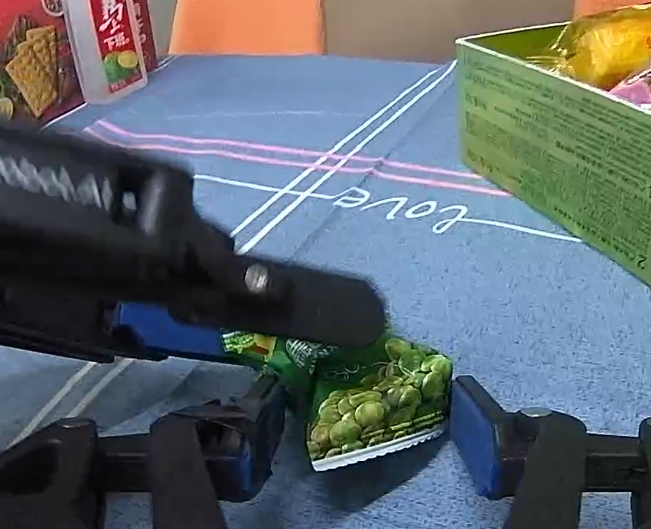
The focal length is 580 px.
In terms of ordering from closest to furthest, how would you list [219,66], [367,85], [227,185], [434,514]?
[434,514] → [227,185] → [367,85] → [219,66]

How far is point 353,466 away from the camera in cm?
15.5

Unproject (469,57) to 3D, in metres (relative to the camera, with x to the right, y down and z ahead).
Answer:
(0.067, -0.097, 0.253)

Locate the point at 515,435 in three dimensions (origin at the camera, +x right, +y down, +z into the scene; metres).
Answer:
(0.033, 0.030, 0.093)

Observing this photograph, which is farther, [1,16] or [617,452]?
[1,16]

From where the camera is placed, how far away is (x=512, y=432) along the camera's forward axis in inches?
3.71

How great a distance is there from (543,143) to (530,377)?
0.11m

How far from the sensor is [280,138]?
1.154ft

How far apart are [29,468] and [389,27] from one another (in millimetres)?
797

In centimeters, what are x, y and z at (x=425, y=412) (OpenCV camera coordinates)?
(2.4, 3.5, 13.3)

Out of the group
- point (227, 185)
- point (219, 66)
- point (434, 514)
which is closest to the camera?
point (434, 514)

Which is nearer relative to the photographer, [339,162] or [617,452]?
[617,452]

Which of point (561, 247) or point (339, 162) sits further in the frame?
point (339, 162)

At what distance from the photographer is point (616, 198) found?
197 mm

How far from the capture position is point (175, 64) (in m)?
0.54

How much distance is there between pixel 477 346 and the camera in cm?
18.6

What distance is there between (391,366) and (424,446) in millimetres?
38

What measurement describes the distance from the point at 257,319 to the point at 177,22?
3.319 feet

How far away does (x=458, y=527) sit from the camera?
0.13 metres

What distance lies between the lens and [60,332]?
152 mm

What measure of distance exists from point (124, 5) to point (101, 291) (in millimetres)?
446

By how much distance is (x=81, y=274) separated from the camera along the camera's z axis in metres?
0.09

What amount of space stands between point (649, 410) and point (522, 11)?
2.211ft
